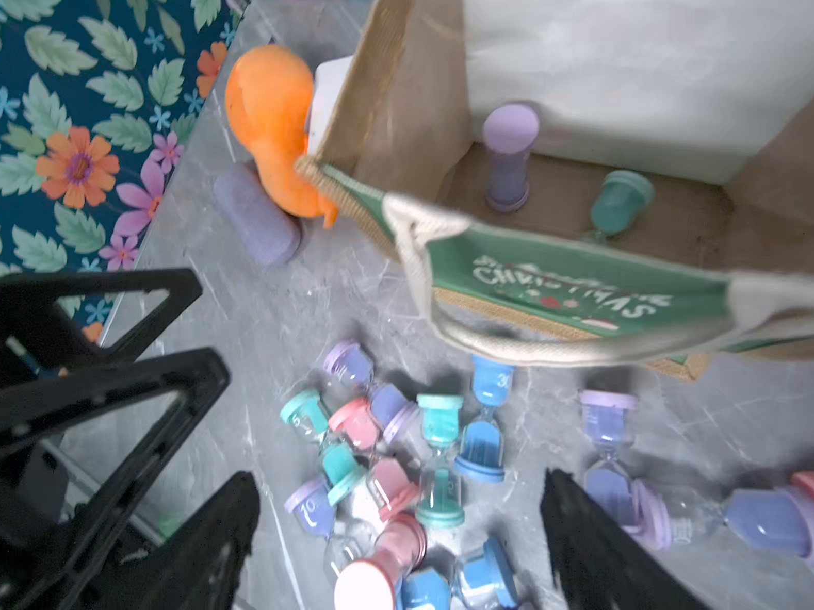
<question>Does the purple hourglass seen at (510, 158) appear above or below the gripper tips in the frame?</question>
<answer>Above.</answer>
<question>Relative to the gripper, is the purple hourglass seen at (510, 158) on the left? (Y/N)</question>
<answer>N.</answer>
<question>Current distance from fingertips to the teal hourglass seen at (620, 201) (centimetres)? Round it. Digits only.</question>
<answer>32</answer>
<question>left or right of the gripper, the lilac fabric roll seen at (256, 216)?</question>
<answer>left</answer>
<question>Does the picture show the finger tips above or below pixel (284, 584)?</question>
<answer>Above.</answer>
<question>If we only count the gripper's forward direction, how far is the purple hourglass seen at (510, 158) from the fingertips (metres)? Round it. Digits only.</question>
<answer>0.23</answer>
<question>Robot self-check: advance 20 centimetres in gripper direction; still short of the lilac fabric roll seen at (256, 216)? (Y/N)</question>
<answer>Y.</answer>
